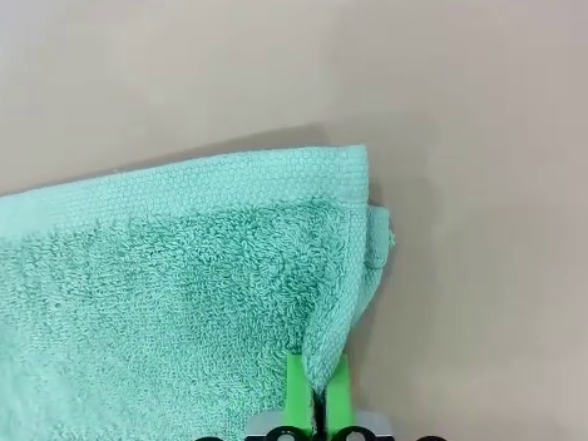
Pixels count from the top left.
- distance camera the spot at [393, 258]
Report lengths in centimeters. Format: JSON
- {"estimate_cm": 14.5}
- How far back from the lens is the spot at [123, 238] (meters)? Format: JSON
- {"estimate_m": 0.142}
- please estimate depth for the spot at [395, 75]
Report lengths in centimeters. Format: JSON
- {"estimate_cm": 13.7}
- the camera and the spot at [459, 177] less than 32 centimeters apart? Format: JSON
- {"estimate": true}
